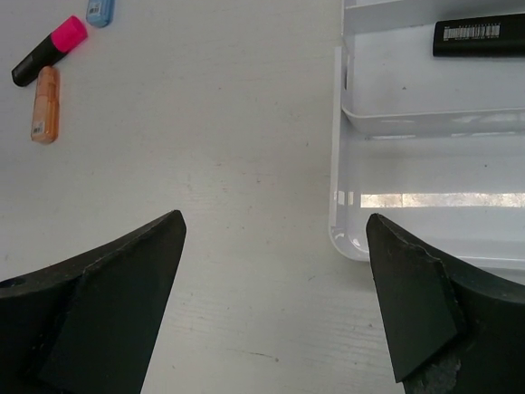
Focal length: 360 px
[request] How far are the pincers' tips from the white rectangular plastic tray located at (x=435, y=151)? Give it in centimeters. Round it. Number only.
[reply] 14
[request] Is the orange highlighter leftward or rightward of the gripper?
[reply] left
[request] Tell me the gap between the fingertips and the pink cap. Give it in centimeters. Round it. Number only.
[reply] 36
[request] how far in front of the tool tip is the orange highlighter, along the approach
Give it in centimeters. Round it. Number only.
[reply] 20
